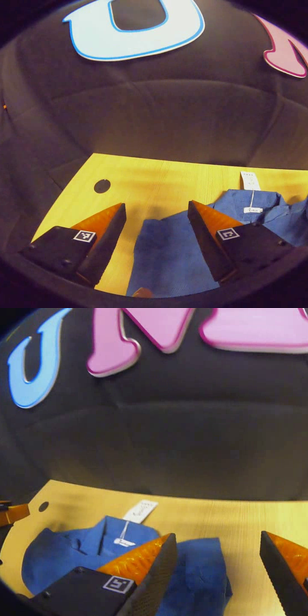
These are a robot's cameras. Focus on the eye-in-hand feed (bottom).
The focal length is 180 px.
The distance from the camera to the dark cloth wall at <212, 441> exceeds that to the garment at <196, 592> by 0.085 meters.
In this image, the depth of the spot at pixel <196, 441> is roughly 0.290 meters.
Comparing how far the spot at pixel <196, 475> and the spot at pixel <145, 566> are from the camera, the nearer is the spot at pixel <145, 566>.
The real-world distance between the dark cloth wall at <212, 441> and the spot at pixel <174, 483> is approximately 0.150 meters.
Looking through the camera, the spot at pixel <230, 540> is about 0.265 meters away.
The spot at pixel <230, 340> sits 0.162 meters from the camera.
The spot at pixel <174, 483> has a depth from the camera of 0.383 meters.
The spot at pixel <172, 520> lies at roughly 0.359 meters from the camera.
